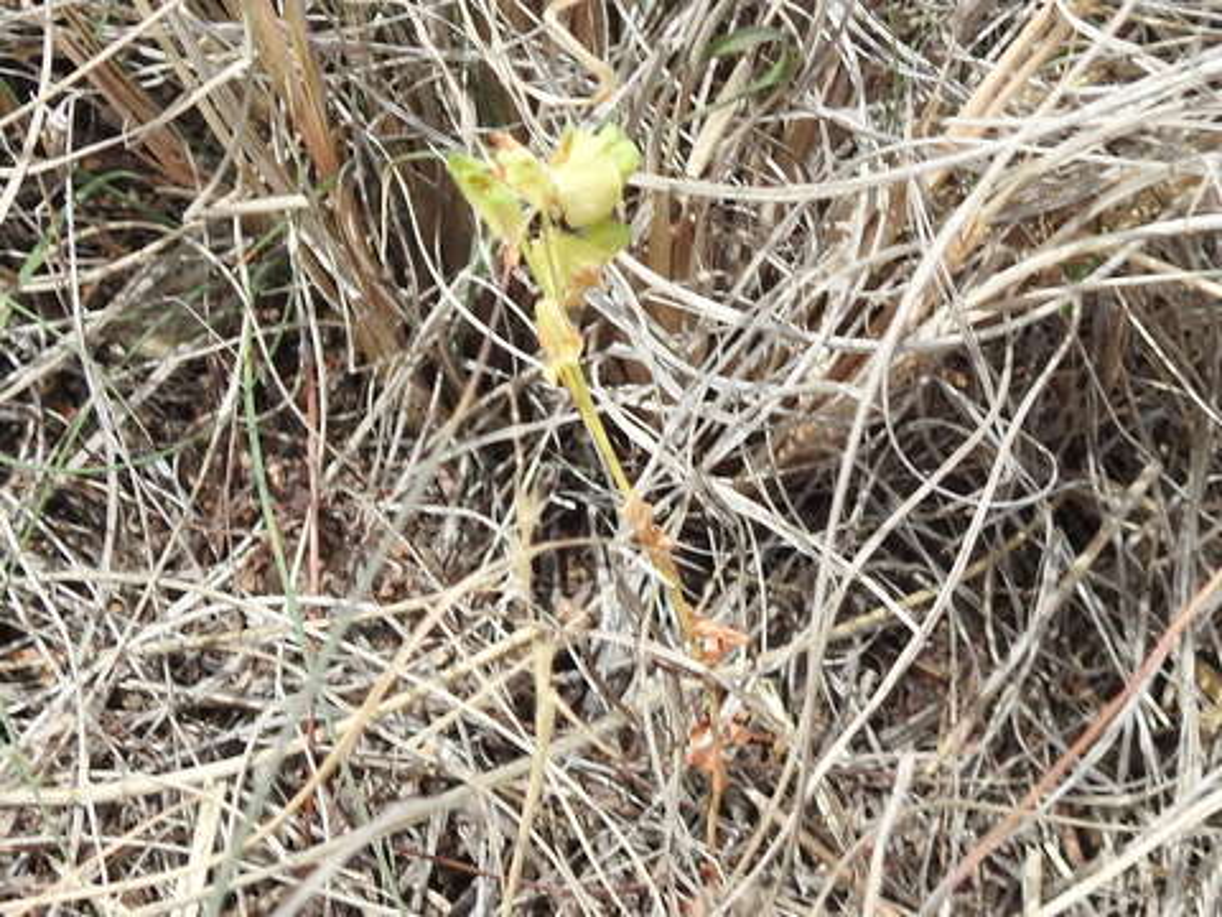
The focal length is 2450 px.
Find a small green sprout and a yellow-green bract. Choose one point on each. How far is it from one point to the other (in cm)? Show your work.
Small green sprout: pixel (563, 278), depth ≈ 37.4 cm
Yellow-green bract: pixel (556, 205), depth ≈ 36.1 cm
Offset across the image ≈ 1.0 cm
Depth offset = 37.4 - 36.1 = 1.3 cm
Straight-line distance = √(offset across the image² + depth offset²) = √(1.0² + 1.3²) = 1.6 cm
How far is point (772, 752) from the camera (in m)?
0.47
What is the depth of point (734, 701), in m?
0.47
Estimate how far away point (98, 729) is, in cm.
48.1
